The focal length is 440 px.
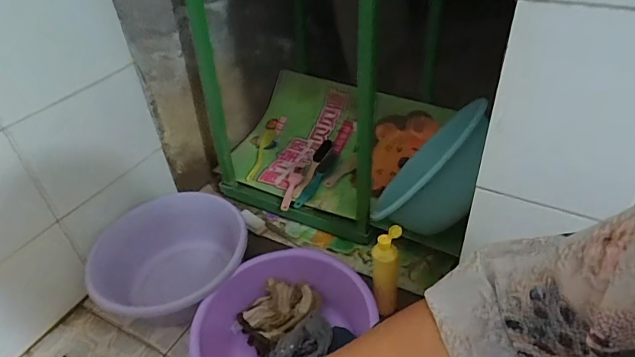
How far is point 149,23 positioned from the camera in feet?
3.63

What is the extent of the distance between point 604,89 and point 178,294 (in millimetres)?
1060

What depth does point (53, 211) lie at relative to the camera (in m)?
0.99

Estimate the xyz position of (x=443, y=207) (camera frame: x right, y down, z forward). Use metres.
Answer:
(0.273, 0.062, 0.957)

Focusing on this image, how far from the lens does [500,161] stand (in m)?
0.58

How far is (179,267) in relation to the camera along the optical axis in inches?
46.64

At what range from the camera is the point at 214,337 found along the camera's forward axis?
977mm

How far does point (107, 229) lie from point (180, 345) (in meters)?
0.34

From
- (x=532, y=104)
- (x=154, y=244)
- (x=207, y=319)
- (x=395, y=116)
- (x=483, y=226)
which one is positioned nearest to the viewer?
(x=532, y=104)

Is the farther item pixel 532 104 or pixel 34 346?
pixel 34 346

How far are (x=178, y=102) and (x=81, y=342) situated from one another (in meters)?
0.66

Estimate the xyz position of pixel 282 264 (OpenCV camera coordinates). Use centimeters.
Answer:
(-7.8, 19.2, 99.0)

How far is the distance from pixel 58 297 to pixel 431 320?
39.58 inches

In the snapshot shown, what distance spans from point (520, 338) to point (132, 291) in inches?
40.91

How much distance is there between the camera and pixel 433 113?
1.32m

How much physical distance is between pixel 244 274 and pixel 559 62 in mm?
738

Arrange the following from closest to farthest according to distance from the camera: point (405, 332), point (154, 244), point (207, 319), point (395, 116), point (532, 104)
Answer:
1. point (405, 332)
2. point (532, 104)
3. point (207, 319)
4. point (154, 244)
5. point (395, 116)

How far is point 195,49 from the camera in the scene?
118.4 cm

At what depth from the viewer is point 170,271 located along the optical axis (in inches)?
46.36

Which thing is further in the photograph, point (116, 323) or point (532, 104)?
point (116, 323)

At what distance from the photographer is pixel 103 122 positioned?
107.1 centimetres

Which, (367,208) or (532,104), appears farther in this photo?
(367,208)

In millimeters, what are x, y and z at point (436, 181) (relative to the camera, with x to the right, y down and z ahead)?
(246, 7, 911)
